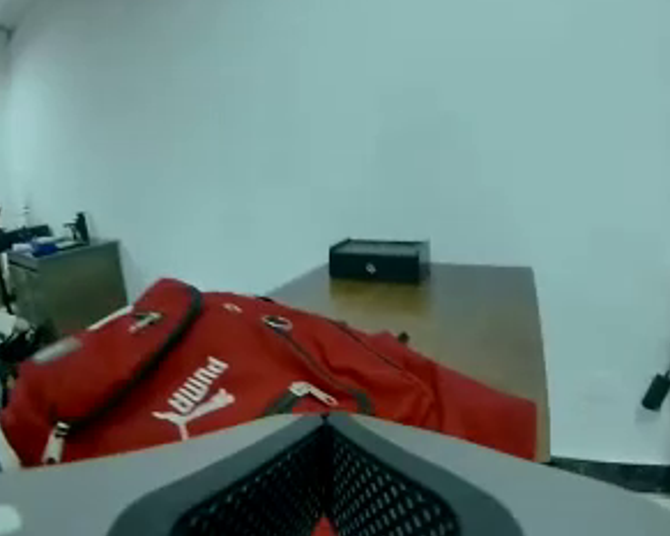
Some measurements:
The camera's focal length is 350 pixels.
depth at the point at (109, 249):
1.80 meters
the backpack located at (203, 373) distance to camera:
0.30 meters
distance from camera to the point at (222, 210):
1.31 meters
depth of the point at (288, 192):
1.14 meters
